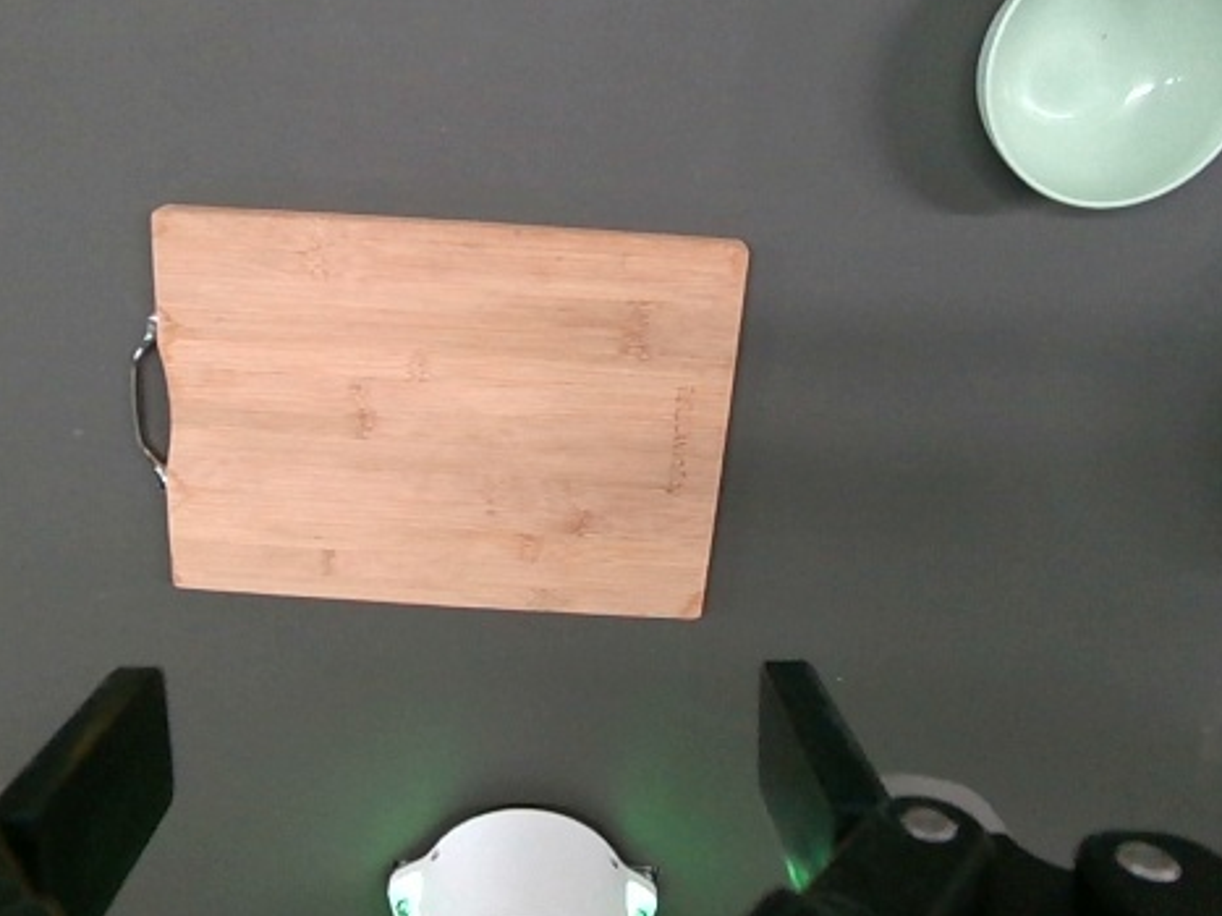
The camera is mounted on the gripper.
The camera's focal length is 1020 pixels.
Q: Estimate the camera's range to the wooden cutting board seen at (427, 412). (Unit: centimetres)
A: 59.4
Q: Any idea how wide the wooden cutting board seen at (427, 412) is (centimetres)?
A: 32.6
